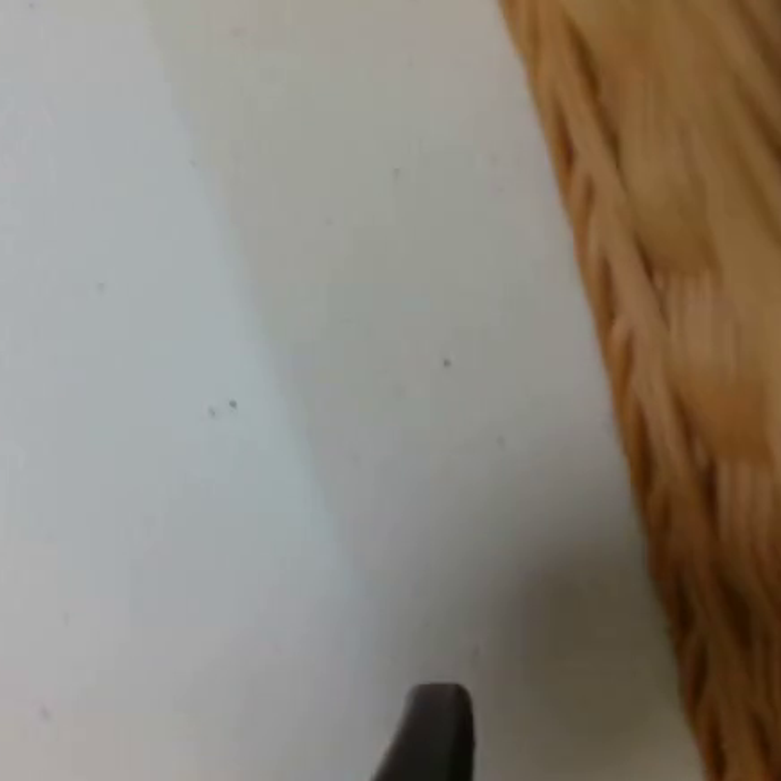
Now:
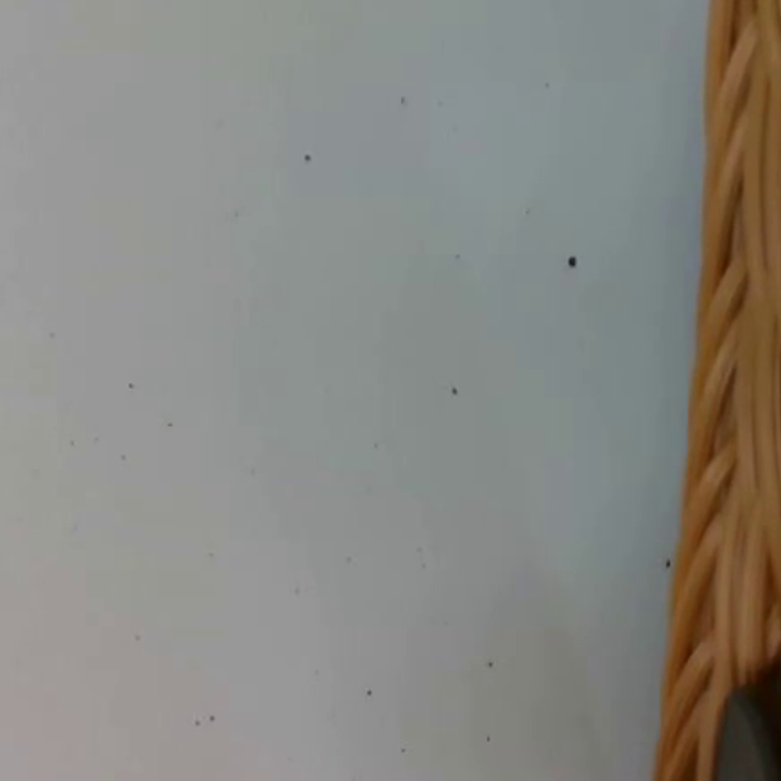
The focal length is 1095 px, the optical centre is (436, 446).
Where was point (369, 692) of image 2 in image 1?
[444, 355]
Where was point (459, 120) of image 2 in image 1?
out of view
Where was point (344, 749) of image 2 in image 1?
[418, 434]
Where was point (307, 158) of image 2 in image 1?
out of view
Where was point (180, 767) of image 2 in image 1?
[192, 469]
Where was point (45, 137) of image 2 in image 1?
out of view
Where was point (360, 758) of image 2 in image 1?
[441, 445]
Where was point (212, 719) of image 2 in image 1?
[228, 401]
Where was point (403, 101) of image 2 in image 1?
out of view
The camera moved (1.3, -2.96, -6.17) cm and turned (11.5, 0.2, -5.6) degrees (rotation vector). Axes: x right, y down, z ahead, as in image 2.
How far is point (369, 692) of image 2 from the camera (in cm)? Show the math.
In image 1: (444, 355)
Lens distortion: small
Corrected for the turn = (444, 355) rotated by (-11.5, -0.2, 5.6) degrees = (438, 576)
Disparity in y = 576 − 692 = -116 px
Pixels from centre = 576 − 446 = 130 px
Depth = (focal length × move down − pixels from centre × move ahead) / disparity = (1095 × (-2.96) − 130 × (-6.17)) / (-116) = (-3241.2 − (-802.1)) / (-116) = -2439.1 / (-116) = 21.0 cm
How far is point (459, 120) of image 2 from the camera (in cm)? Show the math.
In image 1: out of view, so can't triangulate
Depth ≈ 23.0 cm
